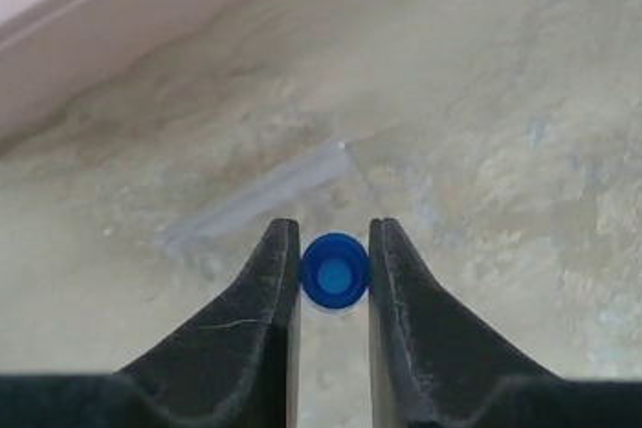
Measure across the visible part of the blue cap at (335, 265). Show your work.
Actual size ≈ 1.2 cm
Opposite edges: (335, 234), (335, 309)
Size in the image = 309 - 234 = 75 px
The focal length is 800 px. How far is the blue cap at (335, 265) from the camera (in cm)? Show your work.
Depth = focal length × actual size / size in the image = 800 × 1.2 / 75 = 12.8 cm
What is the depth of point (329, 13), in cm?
31.8
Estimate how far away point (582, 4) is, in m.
0.319
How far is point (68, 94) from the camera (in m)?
0.292
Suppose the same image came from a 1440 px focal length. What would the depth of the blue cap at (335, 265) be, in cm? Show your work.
Depth = focal length × actual size / size in the image = 1440 × 1.2 / 75 = 23.0 cm
